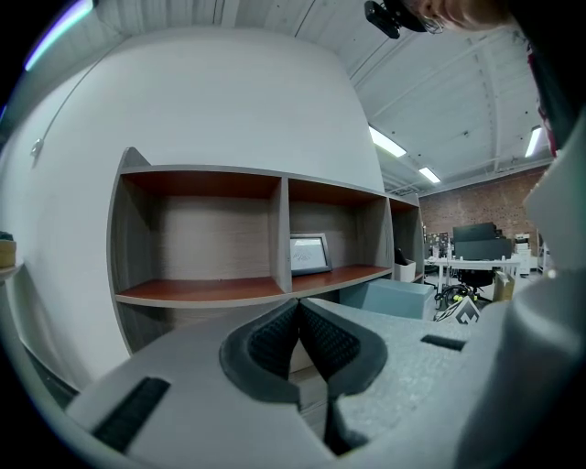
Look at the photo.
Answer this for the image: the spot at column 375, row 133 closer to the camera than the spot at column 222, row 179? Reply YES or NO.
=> NO
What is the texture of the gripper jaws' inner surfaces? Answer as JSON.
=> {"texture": "bumpy grid"}
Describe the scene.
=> A gripper with dark jaws points toward a mostly empty shelf unit against a white wall, with a framed item standing on one shelf. To the right, an open room has desks, monitors and clutter on the floor. Bright lights hang under a white ceiling.
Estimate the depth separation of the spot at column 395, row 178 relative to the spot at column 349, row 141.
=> 271.4 cm
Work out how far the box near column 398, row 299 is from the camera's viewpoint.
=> 22.7 cm
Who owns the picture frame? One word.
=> Unknown
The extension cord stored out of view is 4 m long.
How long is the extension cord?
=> The extension cord is 4 m long.
